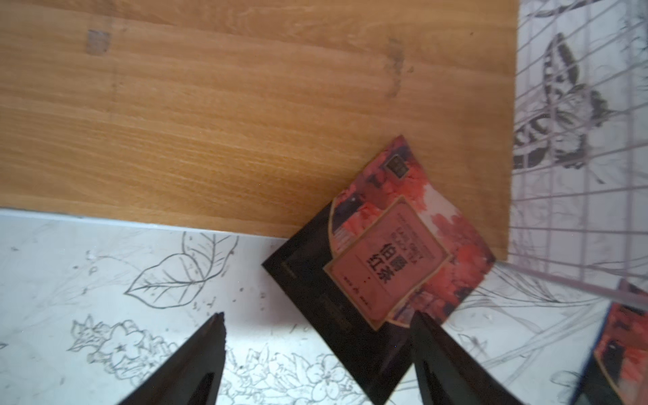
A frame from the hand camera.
Which way, and how far, should the hand shift sideways to be centered on the lowest board at (210,122), in cm? The lateral offset of the lowest board at (210,122) from the gripper fingertips is 5.3 centimeters left.
Is the lowest board at (210,122) beyond where the jaws end up after a 10 centimeters advance along their pointing direction? no
